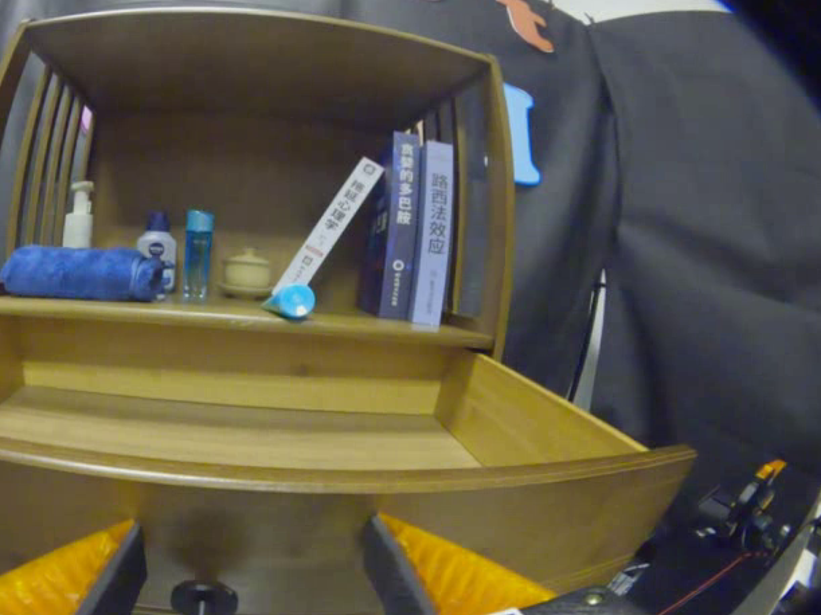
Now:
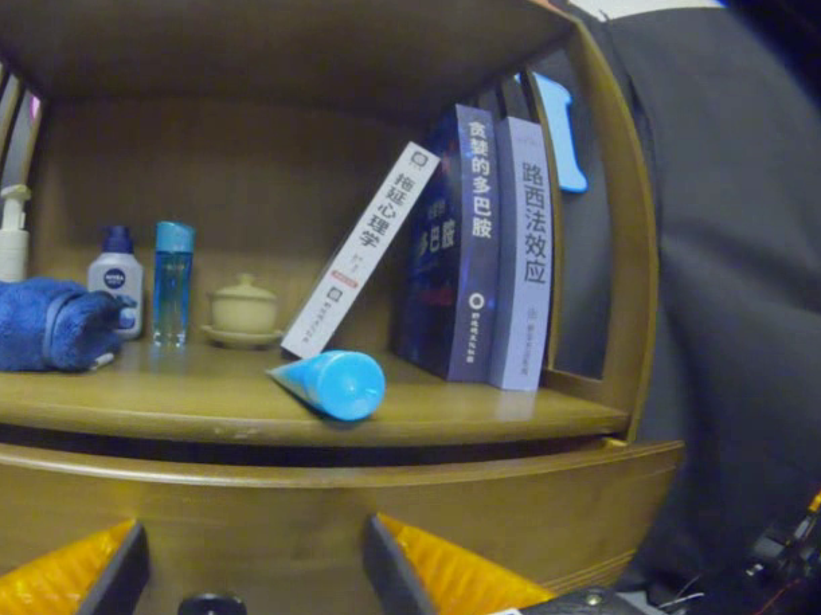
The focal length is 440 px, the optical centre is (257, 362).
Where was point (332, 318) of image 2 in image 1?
[305, 277]
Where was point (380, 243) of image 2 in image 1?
[339, 227]
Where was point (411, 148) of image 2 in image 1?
[364, 161]
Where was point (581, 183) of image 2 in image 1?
[530, 177]
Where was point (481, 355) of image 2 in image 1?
[402, 301]
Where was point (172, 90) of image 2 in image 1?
[195, 108]
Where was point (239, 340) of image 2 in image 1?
[243, 292]
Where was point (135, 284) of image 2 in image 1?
[171, 253]
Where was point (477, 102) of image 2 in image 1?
[415, 125]
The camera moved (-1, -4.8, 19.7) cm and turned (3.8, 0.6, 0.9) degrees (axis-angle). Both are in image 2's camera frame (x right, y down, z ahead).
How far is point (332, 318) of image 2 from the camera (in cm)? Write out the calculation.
In image 1: (305, 277)
Lens distortion: too large to triangulate
Depth ≈ 36.8 cm
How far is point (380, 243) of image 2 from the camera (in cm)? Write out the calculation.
In image 1: (339, 227)
Lens distortion: too large to triangulate
Depth ≈ 35.6 cm
